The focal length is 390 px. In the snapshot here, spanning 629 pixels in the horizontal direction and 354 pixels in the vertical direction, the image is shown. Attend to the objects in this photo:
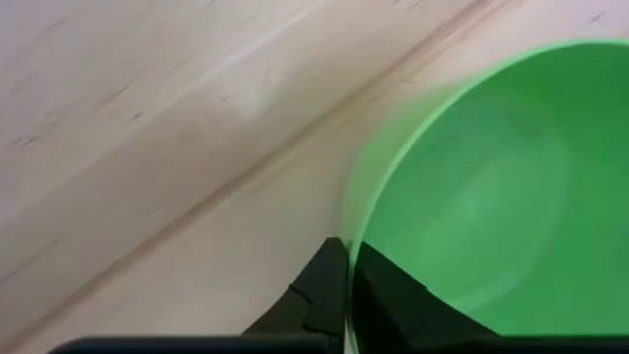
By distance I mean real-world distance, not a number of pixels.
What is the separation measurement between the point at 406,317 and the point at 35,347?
122mm

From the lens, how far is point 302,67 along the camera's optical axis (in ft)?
0.426

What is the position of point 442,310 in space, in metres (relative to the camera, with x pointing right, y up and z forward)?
(0.022, -0.023, 0.065)

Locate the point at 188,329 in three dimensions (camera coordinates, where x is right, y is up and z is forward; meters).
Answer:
(-0.046, -0.055, 0.137)

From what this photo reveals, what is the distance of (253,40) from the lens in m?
0.122

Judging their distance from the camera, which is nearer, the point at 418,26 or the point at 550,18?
the point at 418,26

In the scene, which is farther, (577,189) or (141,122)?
(577,189)

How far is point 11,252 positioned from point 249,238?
0.233 ft

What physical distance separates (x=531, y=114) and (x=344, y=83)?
67 mm

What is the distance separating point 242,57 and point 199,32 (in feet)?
0.047

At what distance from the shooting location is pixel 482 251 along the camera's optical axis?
0.157 meters

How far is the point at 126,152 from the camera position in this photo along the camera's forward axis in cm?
11.5

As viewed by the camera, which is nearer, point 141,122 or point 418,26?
point 141,122

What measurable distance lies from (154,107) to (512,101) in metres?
0.118

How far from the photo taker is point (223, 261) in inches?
5.36

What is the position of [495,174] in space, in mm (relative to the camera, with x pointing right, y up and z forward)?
(70, 1, 149)

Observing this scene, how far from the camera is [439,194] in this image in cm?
14.9

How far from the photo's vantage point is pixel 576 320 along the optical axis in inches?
5.45

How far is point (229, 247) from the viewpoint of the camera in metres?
0.136

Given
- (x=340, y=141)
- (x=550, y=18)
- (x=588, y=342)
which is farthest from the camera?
(x=550, y=18)

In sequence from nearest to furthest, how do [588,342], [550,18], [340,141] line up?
[588,342] < [340,141] < [550,18]

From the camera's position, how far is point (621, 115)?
0.119 m

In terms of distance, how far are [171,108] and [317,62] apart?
50 millimetres
